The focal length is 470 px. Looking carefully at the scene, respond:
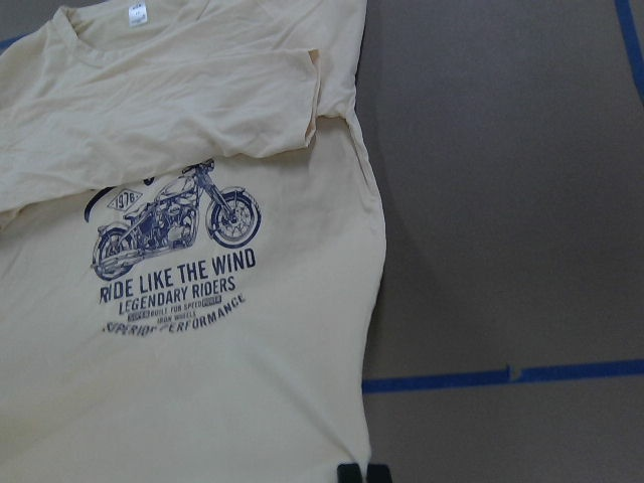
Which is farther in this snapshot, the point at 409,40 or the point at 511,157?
the point at 409,40

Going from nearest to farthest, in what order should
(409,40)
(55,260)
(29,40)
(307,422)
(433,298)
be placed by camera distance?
(307,422) < (433,298) < (409,40) < (55,260) < (29,40)

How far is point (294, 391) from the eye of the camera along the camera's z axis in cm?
33.4

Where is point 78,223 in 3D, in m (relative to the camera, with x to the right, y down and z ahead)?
(-0.237, -0.016, 0.451)

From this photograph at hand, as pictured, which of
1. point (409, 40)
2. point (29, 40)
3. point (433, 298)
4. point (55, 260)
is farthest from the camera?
point (29, 40)

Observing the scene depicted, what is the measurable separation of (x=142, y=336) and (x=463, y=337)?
10.51 inches

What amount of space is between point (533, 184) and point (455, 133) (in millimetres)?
73

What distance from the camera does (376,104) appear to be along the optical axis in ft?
1.31

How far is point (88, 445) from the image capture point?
0.38m

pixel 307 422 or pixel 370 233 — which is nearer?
pixel 307 422

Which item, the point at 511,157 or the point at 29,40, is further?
the point at 29,40

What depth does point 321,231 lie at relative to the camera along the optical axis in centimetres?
39.0

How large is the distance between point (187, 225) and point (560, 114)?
1.063ft

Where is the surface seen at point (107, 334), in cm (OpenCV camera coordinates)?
(-19.1, 8.4, 41.1)

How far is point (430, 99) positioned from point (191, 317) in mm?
274

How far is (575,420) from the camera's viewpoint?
12.67 inches

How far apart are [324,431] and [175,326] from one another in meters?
0.16

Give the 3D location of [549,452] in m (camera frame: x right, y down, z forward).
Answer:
(0.157, 0.148, 0.322)

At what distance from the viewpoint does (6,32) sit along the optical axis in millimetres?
523

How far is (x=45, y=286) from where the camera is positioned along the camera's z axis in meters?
0.45

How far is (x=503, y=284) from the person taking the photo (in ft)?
1.15

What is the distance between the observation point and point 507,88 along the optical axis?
374mm

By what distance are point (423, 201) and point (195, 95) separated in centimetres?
24.0
